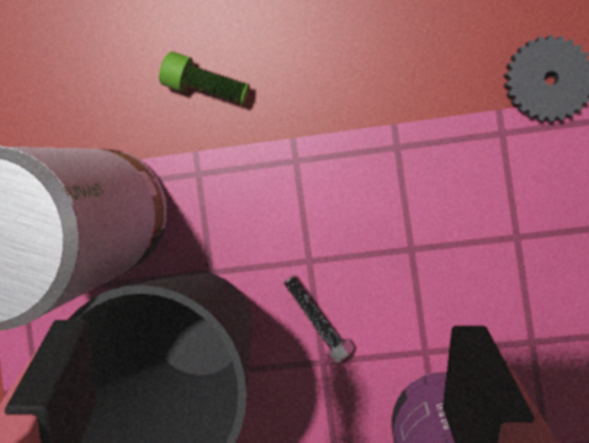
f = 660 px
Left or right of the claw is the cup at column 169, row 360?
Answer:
Left.
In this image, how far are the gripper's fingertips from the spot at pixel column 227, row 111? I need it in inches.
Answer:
Around 8.7 inches.
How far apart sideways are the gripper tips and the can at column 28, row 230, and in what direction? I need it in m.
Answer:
Left by 0.084 metres.
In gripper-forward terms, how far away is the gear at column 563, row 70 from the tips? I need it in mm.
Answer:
Around 200 millimetres.
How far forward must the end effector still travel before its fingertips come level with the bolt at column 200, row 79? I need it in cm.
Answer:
Around 21.3 centimetres.
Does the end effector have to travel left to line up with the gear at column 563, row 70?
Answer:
No.
